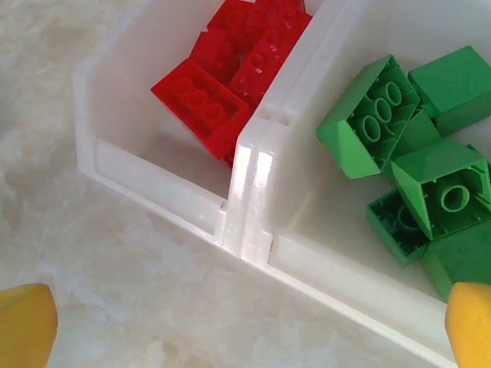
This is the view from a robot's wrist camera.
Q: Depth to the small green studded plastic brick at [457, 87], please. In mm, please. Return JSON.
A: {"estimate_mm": 218}
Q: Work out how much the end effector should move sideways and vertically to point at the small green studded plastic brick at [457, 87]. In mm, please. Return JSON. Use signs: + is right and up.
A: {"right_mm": 110, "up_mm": 7}
